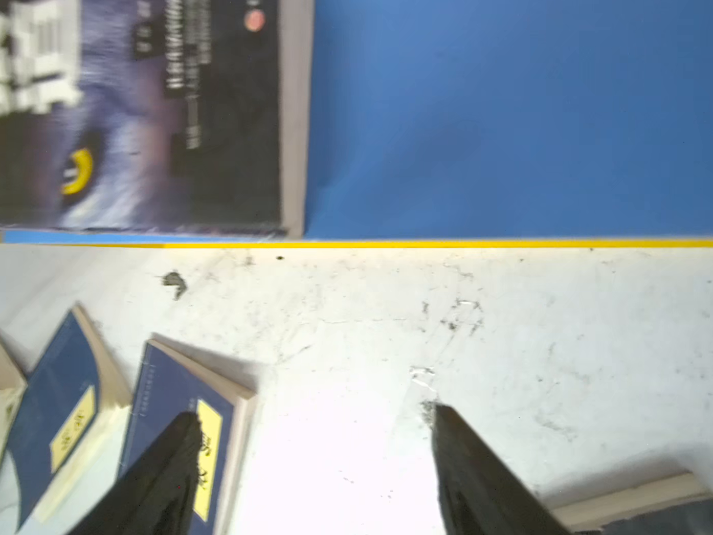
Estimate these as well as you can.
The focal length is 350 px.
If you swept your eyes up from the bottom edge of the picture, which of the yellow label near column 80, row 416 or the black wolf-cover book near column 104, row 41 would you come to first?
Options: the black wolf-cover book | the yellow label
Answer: the yellow label
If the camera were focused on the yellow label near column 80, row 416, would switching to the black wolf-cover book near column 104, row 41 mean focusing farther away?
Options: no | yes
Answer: no
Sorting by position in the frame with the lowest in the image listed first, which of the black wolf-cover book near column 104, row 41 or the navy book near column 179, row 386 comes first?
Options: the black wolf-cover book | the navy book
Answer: the navy book
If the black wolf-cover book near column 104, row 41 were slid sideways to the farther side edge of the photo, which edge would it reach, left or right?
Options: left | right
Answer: right
